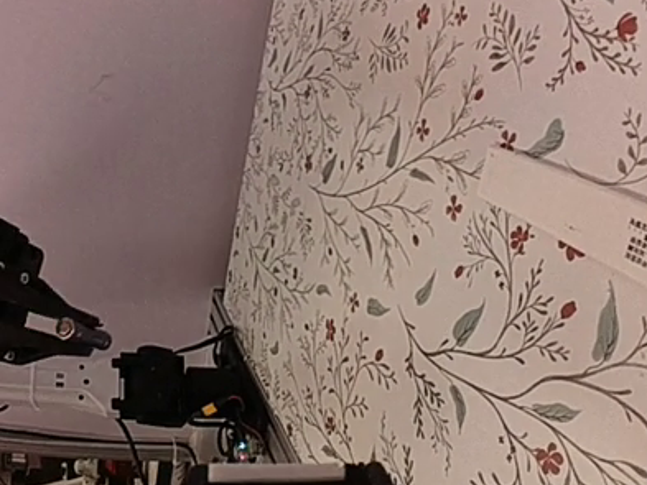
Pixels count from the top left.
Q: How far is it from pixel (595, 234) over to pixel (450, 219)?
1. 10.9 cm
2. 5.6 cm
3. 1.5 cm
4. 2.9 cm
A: 1
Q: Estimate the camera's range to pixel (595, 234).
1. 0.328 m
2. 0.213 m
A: 2
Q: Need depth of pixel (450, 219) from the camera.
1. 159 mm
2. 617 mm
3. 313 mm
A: 3
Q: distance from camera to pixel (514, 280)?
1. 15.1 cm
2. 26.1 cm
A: 2
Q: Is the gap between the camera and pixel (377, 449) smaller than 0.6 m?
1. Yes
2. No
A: 1
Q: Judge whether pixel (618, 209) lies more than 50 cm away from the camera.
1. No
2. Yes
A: 1
